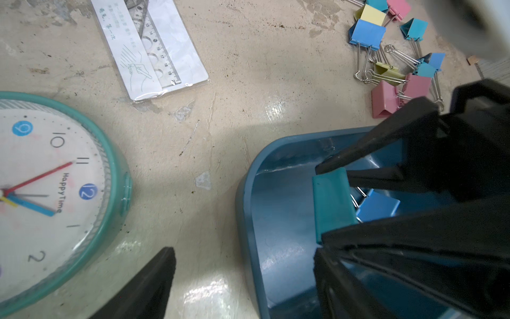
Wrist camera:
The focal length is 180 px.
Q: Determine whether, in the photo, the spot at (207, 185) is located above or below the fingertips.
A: above
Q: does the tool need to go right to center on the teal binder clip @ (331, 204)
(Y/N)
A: Y
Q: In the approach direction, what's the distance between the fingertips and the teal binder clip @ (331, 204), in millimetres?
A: around 35mm
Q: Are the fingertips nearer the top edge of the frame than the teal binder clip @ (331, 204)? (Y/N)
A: N
